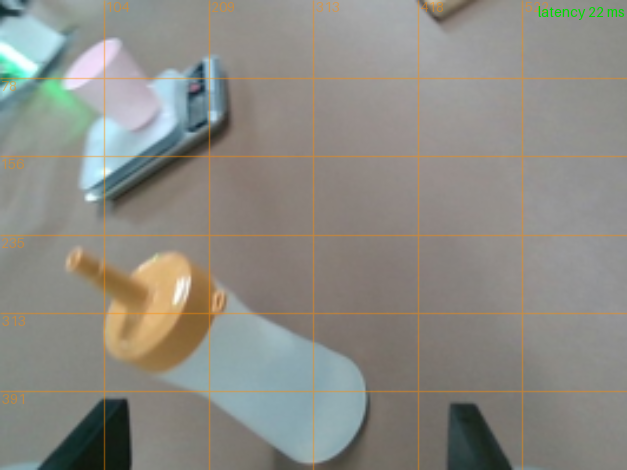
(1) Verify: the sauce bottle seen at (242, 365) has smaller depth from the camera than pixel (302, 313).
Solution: yes
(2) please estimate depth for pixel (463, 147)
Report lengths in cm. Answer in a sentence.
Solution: The picture puts pixel (463, 147) at a depth of 40.9 cm.
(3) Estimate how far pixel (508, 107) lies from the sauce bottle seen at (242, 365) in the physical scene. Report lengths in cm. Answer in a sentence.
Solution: Taking depth into account, the sauce bottle seen at (242, 365) and pixel (508, 107) are 28.1 cm apart.
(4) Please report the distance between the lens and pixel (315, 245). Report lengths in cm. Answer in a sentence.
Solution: The range from the camera to pixel (315, 245) is 43.7 cm.
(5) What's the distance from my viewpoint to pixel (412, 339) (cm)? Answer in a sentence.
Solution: Pixel (412, 339) sits 34.6 cm from the camera.
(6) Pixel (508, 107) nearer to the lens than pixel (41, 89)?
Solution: yes
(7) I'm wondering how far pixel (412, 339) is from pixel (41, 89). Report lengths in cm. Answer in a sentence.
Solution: distance from pixel (41, 89) to pixel (412, 339) is roughly 98.9 cm
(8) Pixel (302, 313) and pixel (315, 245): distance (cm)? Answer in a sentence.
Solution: Pixel (302, 313) and pixel (315, 245) sit about 5.9 cm from each other.
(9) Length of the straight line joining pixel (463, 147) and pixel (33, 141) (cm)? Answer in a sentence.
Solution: Taking depth into account, pixel (463, 147) and pixel (33, 141) are 78.4 cm apart.
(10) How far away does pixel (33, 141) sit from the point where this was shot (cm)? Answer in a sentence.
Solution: Seen from the camera, pixel (33, 141) lies at a depth of 92.1 cm.
